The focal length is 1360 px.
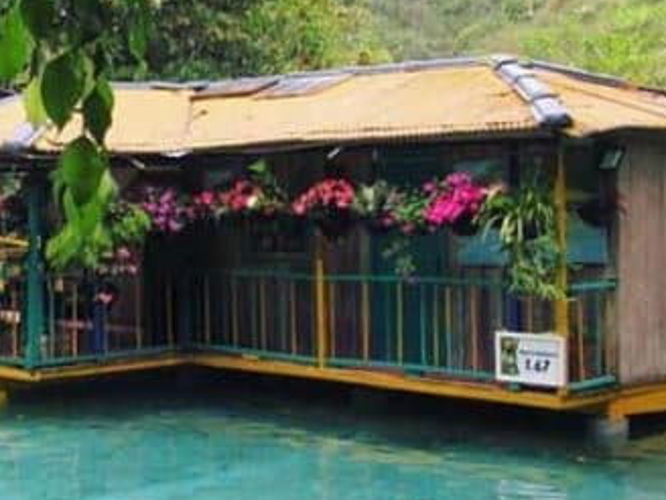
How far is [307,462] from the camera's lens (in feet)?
32.2

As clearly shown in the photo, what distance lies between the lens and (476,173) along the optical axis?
11.3m

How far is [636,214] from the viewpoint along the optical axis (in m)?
10.3

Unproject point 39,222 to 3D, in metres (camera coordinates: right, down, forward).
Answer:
(-2.49, -0.23, 11.38)

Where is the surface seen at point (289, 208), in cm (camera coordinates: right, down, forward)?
(-37, -35, 1125)

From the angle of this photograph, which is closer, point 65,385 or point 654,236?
point 654,236

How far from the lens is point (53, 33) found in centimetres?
126

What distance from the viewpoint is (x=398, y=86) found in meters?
11.8

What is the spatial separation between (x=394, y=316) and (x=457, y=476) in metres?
2.34

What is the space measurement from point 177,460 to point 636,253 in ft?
12.1

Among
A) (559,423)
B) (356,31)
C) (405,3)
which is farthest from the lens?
(405,3)

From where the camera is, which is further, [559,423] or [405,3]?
[405,3]

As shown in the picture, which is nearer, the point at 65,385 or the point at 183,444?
the point at 183,444

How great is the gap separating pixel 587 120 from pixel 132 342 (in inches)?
195

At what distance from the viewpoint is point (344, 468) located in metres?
9.63

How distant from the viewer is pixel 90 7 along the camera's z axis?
1.31 m

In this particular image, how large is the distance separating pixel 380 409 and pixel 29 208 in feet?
11.4

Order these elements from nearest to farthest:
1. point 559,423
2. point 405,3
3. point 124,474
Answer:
point 124,474, point 559,423, point 405,3

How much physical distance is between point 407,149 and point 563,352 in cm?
258

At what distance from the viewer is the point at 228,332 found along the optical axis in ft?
40.9

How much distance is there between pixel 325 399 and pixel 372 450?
7.47 ft

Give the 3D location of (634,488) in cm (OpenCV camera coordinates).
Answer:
(189, 150, 904)

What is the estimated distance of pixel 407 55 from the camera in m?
39.0
